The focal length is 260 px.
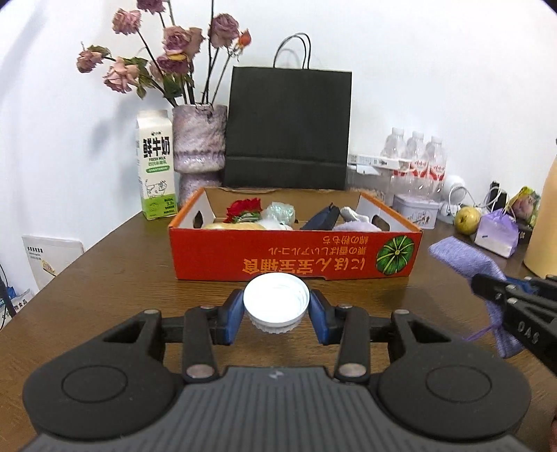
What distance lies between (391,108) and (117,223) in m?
0.84

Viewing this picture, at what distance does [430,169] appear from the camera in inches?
22.42

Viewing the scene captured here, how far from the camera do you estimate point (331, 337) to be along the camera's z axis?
0.327 feet

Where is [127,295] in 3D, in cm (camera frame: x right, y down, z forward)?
(-17.8, 7.5, 26.6)

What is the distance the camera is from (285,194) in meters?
0.50

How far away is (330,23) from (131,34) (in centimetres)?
54.1

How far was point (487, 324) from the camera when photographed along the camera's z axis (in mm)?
224

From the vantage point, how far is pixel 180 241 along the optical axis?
28.2 centimetres

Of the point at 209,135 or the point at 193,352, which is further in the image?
the point at 209,135

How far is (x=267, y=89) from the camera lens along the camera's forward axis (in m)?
0.47

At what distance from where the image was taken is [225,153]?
1.741 feet

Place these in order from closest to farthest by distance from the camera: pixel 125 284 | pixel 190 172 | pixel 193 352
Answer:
pixel 193 352 < pixel 125 284 < pixel 190 172

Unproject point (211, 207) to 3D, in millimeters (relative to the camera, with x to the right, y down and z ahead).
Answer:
(-128, -49, 495)

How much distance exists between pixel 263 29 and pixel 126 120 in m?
0.43

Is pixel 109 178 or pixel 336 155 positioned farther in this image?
pixel 109 178

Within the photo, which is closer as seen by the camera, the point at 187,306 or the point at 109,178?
the point at 187,306

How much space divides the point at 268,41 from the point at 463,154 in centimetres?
62.0

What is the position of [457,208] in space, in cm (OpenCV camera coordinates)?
(50.5, -6.6, 59.9)

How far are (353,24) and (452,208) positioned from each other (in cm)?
55.5

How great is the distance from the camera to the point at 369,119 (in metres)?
0.58

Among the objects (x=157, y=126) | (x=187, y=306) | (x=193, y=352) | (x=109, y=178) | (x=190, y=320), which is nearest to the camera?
(x=193, y=352)

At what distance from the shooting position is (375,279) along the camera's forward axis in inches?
12.92

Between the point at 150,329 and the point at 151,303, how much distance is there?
208 mm
